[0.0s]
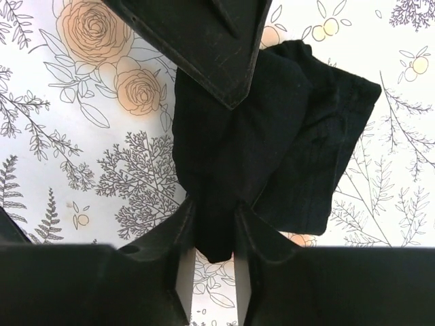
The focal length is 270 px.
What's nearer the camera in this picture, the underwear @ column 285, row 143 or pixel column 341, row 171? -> The underwear @ column 285, row 143 is in front.
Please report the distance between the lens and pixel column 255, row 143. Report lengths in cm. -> It's roughly 12.8 cm from the lens.
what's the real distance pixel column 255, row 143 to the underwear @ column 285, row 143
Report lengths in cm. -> Best guess: 1.8 cm.
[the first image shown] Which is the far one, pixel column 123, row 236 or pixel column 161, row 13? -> Pixel column 123, row 236 is further away.
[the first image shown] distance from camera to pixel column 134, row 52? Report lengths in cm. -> 15.3 cm.
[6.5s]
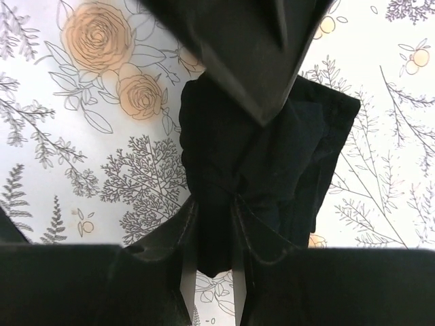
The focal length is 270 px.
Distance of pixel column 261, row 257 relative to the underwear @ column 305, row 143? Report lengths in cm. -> They're about 7.6 cm apart.
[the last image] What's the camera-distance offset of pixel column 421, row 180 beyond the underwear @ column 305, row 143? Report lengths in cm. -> Depth difference is 4.5 cm.
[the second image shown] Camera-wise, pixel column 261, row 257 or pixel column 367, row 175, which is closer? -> Pixel column 261, row 257, I think.
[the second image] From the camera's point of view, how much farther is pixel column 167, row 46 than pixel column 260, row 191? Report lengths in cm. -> Depth difference is 3.1 cm.
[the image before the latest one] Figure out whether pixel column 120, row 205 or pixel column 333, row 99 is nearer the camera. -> Pixel column 333, row 99 is closer.
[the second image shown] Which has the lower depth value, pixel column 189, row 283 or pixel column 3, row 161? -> Pixel column 189, row 283 sits closer.
